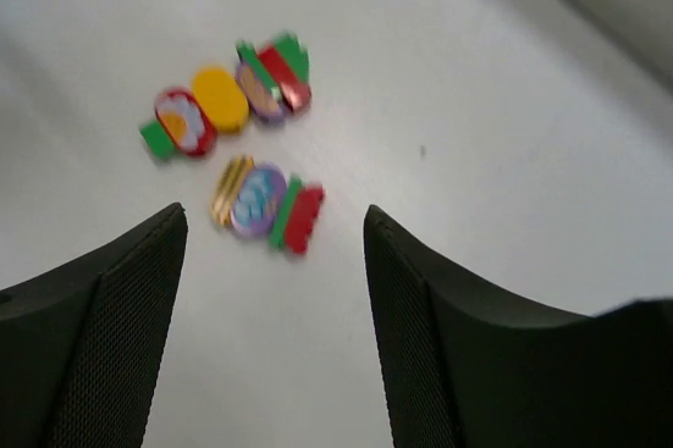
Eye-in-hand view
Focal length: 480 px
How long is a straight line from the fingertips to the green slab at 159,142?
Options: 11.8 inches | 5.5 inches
11.8 inches
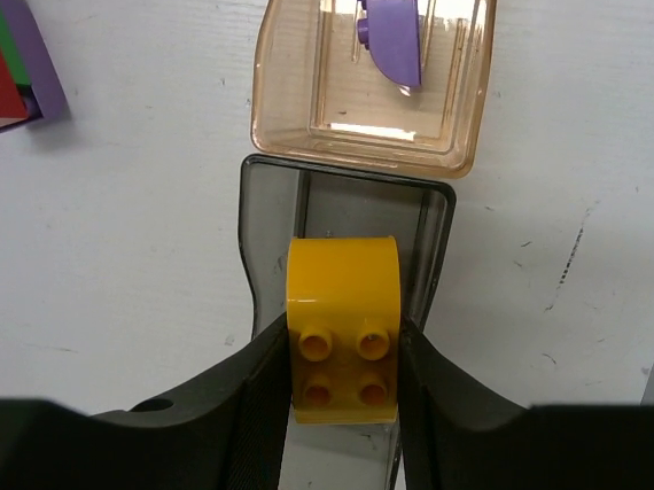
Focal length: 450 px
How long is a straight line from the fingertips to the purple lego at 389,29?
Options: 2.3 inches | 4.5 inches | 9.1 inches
4.5 inches
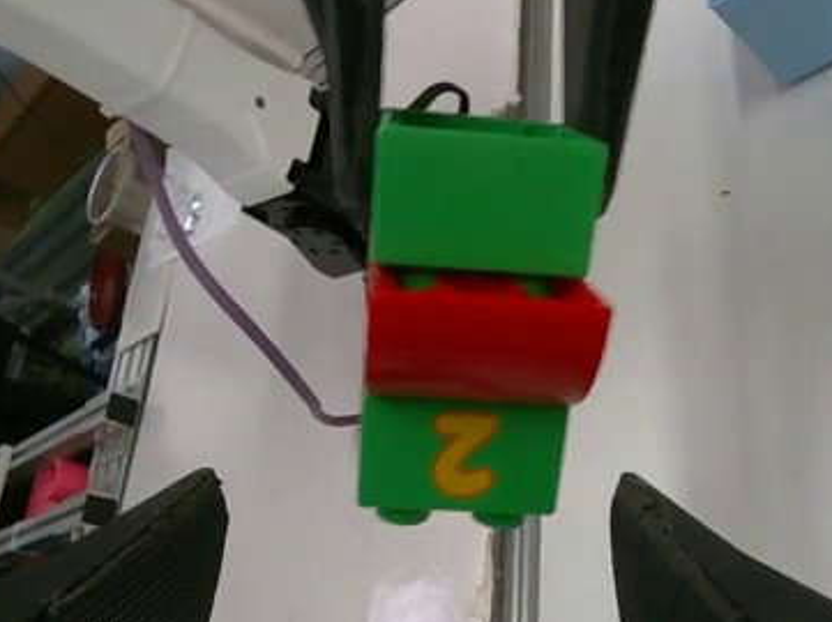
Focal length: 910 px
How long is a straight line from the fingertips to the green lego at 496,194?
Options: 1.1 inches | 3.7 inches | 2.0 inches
2.0 inches
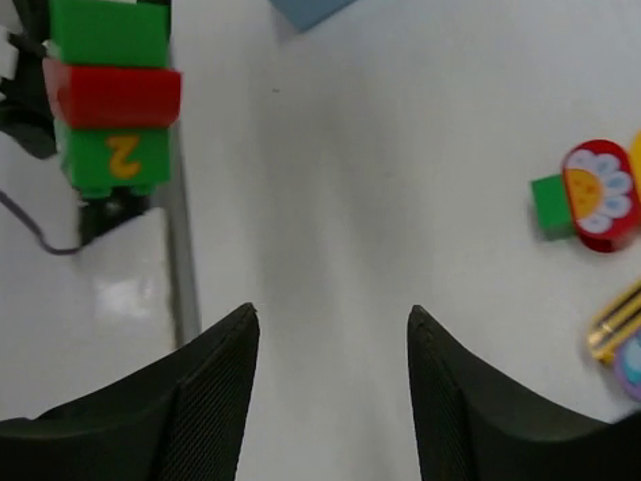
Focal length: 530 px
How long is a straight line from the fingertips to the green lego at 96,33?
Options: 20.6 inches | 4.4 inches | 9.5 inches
4.4 inches
